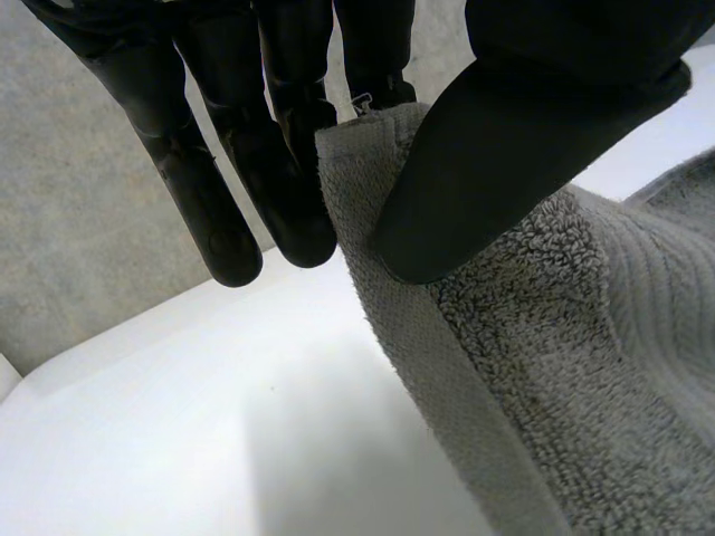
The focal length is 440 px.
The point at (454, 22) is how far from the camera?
67.1 centimeters.
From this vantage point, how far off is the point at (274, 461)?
24.9 centimeters.
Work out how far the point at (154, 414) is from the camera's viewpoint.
34.8 centimeters.
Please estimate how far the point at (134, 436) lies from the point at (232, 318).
16.2 centimeters.
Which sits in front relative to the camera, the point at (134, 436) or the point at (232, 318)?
The point at (134, 436).
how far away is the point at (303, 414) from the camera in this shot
27.7 centimeters.
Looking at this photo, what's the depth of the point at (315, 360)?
33.1 centimeters.
